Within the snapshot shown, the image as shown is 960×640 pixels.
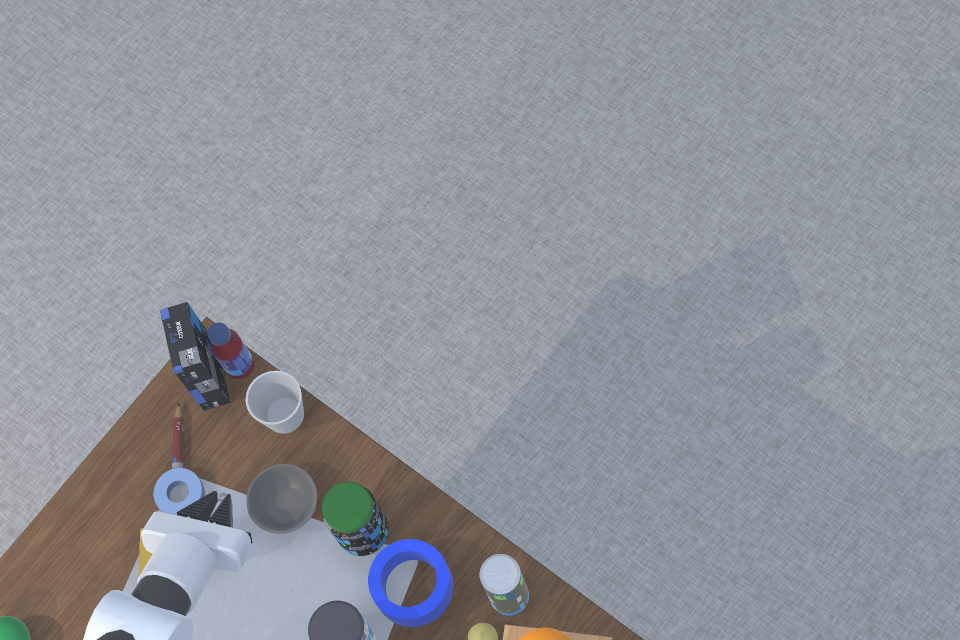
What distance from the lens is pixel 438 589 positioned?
2598mm

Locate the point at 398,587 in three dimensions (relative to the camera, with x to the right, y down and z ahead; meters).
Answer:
(-0.111, 0.364, 2.654)

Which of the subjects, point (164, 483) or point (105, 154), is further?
point (105, 154)

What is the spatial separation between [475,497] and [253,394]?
0.74 metres

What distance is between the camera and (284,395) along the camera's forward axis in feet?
9.06

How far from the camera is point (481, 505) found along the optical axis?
3.35 meters

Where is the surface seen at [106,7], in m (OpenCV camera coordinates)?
(-0.726, -0.607, 3.796)

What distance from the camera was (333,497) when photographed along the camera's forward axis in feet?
8.45

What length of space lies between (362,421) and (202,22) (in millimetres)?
883

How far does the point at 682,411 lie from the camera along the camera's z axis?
3371 mm

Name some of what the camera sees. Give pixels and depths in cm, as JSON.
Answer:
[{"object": "jar", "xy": [355, 518], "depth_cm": 256.2}, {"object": "bottle", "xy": [230, 351], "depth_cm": 270.0}]

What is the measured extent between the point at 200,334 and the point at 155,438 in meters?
0.19

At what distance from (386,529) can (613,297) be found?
0.94m

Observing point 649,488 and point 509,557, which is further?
point 649,488

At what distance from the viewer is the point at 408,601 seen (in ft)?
8.68

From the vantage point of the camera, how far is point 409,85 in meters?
3.66

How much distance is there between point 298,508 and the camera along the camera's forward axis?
8.879ft

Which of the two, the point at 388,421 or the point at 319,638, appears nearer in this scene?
the point at 319,638
